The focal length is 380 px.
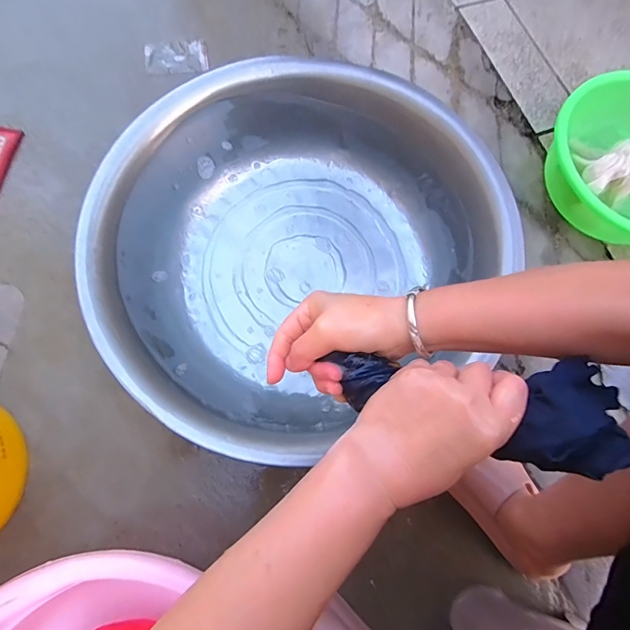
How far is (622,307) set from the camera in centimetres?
22.1

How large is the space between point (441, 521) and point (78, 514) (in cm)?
51.2

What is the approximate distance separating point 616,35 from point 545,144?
35.8 cm

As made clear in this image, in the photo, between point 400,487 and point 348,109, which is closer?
point 400,487

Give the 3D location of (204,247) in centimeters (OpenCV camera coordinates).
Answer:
(-17.3, -10.6, 59.1)

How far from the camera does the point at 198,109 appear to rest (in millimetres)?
532

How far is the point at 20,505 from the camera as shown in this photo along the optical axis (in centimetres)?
52.8

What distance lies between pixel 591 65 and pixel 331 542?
0.97 metres

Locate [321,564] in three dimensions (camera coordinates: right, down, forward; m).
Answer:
(0.004, 0.129, 0.194)

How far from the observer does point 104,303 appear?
1.493ft

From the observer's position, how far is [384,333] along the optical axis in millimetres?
263

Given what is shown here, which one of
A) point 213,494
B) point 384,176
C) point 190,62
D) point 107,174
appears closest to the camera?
point 107,174

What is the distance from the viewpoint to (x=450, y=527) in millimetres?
550

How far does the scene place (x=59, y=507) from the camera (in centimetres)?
52.3

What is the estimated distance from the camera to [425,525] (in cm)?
54.6

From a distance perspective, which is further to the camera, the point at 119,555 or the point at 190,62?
the point at 190,62

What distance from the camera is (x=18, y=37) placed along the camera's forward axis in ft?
2.64

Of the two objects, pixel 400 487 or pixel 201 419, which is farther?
pixel 201 419

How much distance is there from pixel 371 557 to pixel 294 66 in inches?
28.59

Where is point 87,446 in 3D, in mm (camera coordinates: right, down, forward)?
(-322, 186, 535)

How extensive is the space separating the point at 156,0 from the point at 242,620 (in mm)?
1093

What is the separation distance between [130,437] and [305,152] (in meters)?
0.52

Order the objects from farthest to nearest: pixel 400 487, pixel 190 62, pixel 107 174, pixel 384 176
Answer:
1. pixel 190 62
2. pixel 384 176
3. pixel 107 174
4. pixel 400 487
